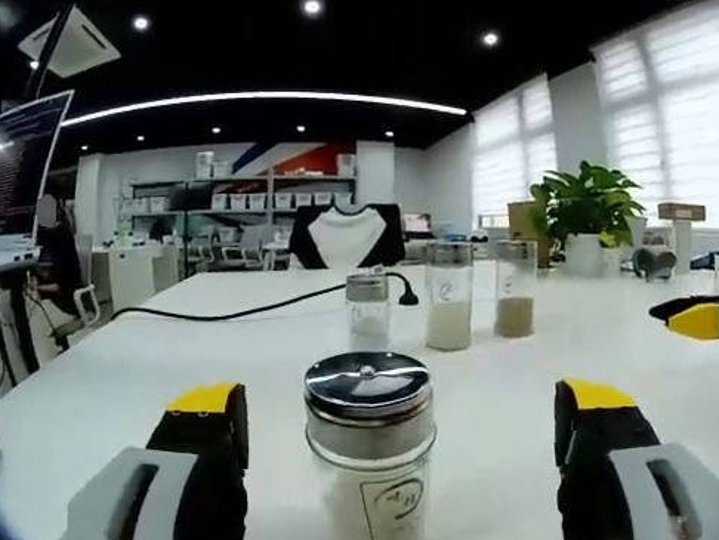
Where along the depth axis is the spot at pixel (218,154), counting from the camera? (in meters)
Approximately 4.907 meters.
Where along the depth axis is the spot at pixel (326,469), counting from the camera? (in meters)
Approximately 0.087 meters.
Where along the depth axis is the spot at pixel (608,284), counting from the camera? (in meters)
Approximately 0.612 meters.
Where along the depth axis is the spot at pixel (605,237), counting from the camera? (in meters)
Approximately 0.700 meters.
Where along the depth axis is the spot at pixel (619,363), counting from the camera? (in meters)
Approximately 0.229 meters.
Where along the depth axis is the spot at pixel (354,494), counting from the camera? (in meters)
Approximately 0.083 meters.
